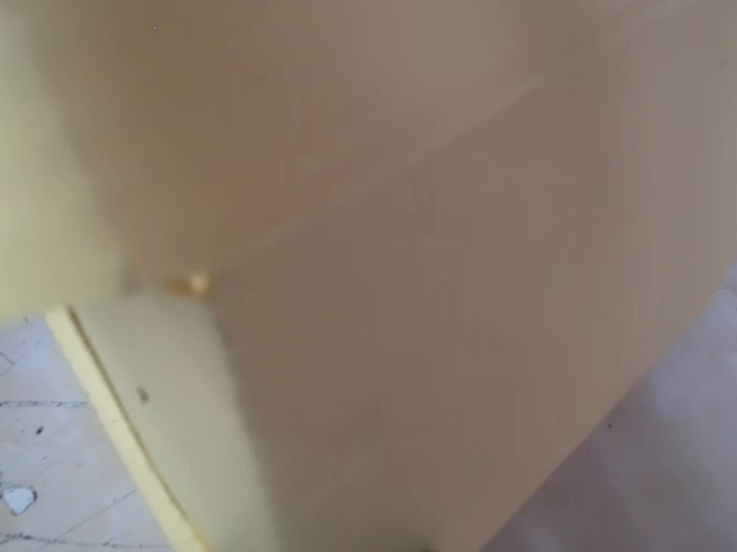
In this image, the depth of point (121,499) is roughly 13.8 centimeters.
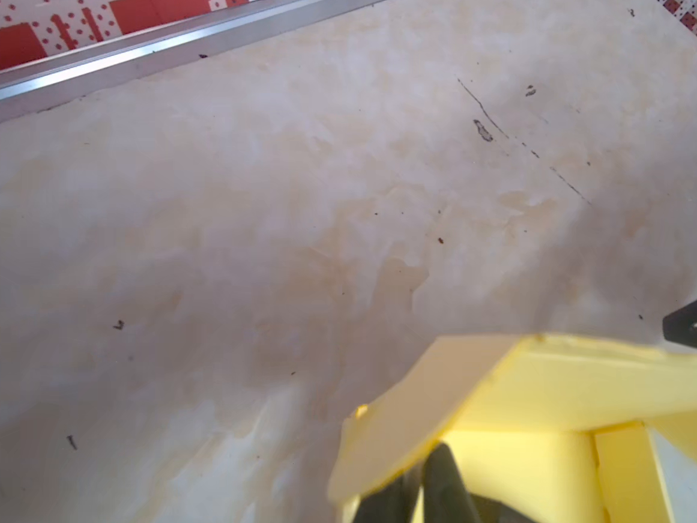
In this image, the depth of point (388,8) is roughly 34.6 centimeters.
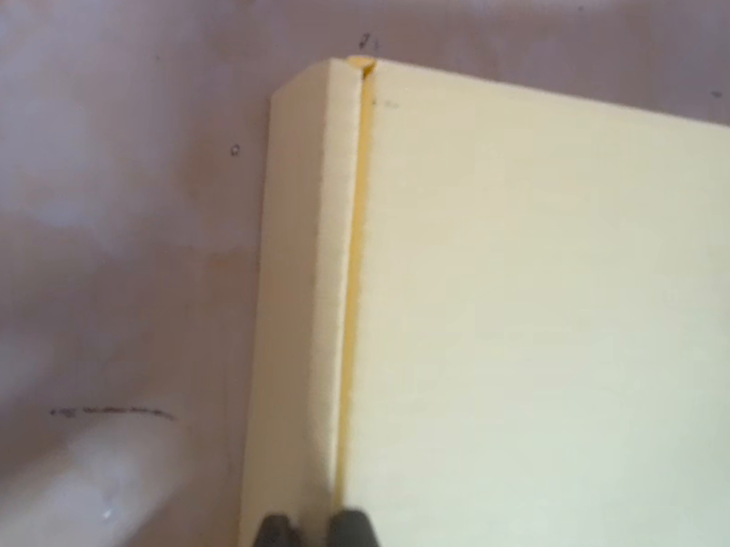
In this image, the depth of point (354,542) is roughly 8.9 centimeters.
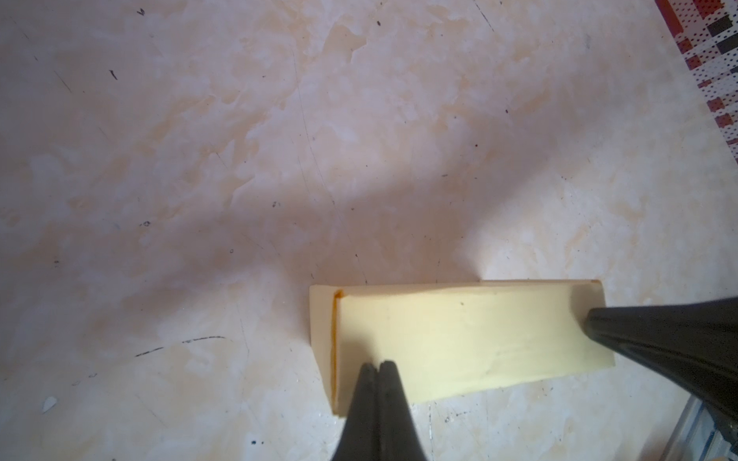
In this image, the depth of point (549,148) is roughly 28.6 centimeters.
